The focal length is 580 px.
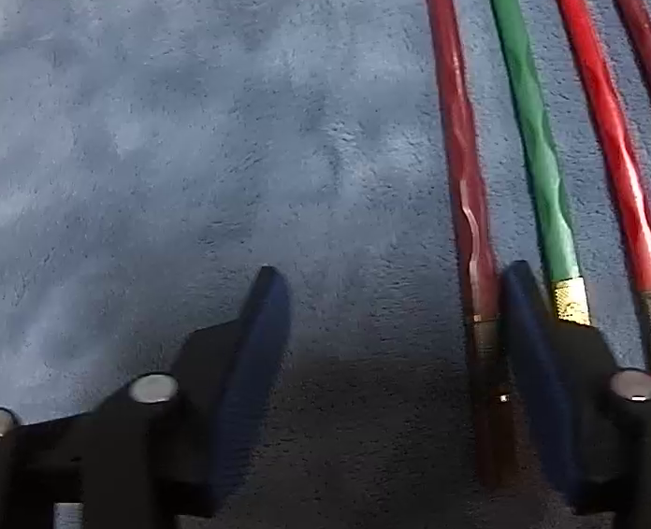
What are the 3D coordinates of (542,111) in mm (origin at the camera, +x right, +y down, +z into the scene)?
(53, -36, 129)

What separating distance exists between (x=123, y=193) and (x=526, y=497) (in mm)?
118

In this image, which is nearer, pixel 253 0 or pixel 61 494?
pixel 61 494

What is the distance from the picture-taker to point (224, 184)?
134mm

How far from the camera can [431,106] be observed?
0.133 meters

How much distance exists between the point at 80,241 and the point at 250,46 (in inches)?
2.58

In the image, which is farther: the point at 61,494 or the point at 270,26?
the point at 270,26

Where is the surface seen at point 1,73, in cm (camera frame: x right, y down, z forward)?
(-9.5, -4.8, 14.0)

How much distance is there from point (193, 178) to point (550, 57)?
0.095 metres

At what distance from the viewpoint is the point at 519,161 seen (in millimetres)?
130

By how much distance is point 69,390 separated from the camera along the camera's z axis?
13.1 cm

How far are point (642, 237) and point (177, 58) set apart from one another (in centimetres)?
12.4

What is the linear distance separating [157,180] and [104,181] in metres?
0.015

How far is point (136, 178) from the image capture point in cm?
13.5

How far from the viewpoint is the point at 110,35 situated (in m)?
0.139

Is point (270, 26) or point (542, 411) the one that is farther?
point (270, 26)

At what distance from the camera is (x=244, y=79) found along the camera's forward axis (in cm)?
13.6

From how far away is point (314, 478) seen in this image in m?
0.125

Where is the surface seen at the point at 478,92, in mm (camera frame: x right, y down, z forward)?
(37, -42, 133)

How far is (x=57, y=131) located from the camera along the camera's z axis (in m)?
0.137

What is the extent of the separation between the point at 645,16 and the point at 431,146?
0.238ft
